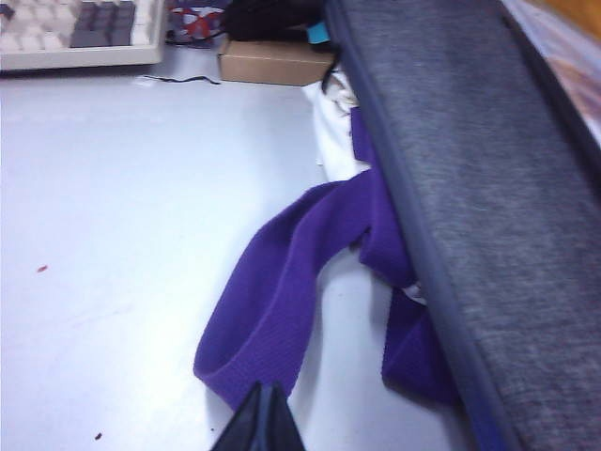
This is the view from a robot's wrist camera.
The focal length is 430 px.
Tell me if the table at (142, 188) is nearer to the camera than 23 cm. True or false?
False
Tell me if the purple strap at (281, 283) is nearer to the camera than 10 cm. True or false?
False
Tell me if the point at (288, 89) is nearer to the camera than 30 cm. True or false?
False
Tell me if the grey case at (470, 188) is nearer to the camera than 47 cm. True or false?
True
Tell me if the point at (394, 99) is nearer to the camera than 20 cm. True or false?
False
Tell me if the point at (488, 318) is nearer to the camera than 40 cm. True or false?
True
Let me know the depth of the point at (364, 129). Use cm.
27.5
What's the range from the camera to the point at (189, 242) (cm)?
28.6
